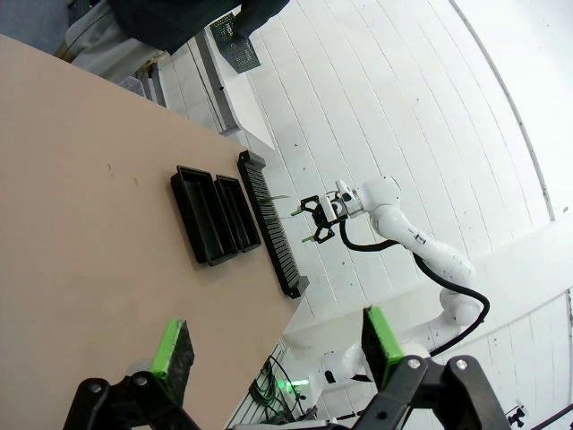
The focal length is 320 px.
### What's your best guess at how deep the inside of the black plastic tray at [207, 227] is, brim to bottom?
2.6 cm

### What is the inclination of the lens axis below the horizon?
11 deg

